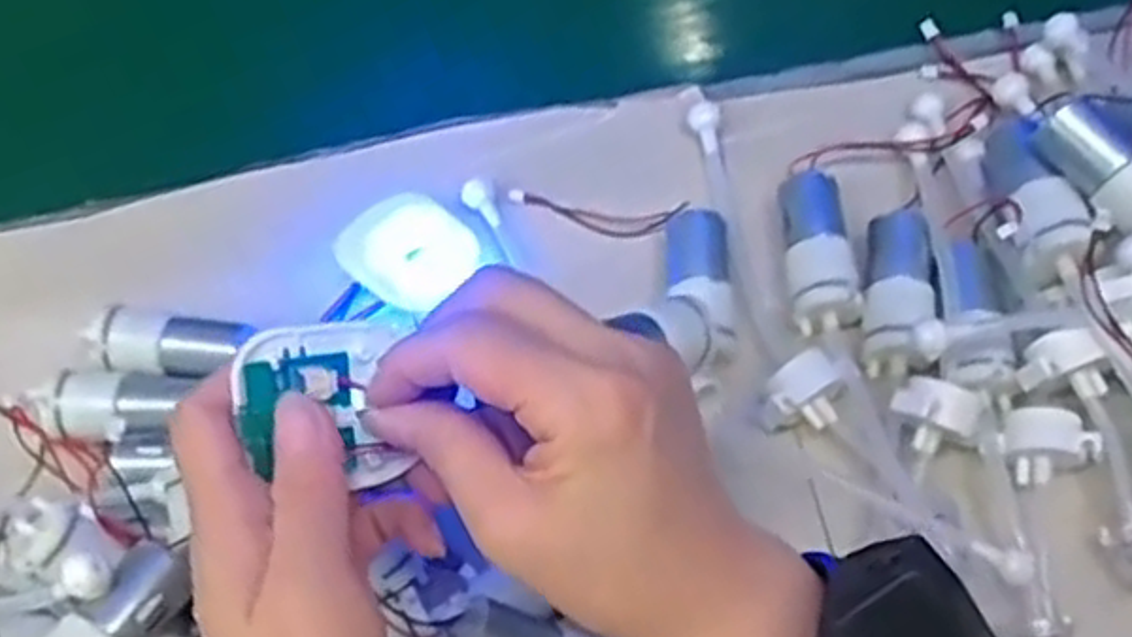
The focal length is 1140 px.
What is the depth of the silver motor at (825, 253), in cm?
44.4
